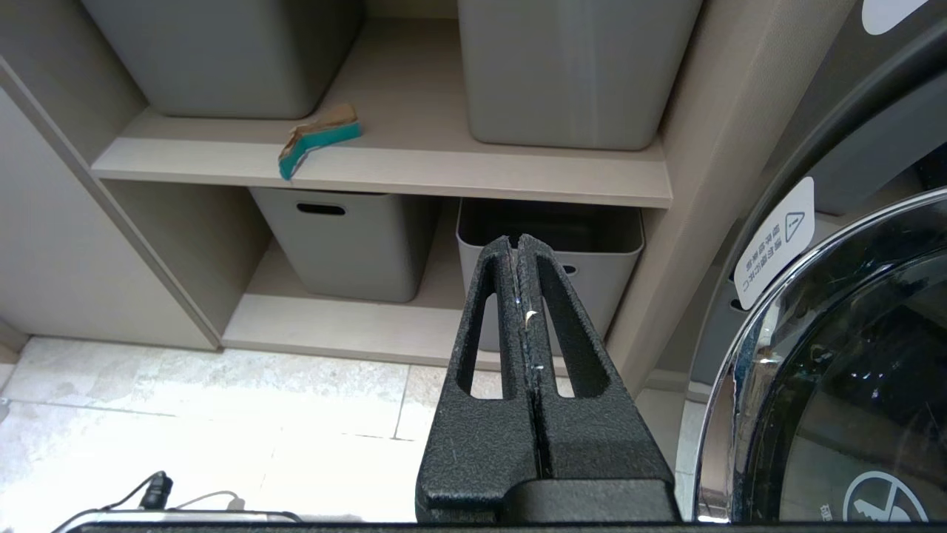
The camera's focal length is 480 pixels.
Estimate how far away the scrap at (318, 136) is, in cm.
59.5
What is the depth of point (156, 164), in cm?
61.4
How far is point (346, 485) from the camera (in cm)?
77.5
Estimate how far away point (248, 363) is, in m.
0.919
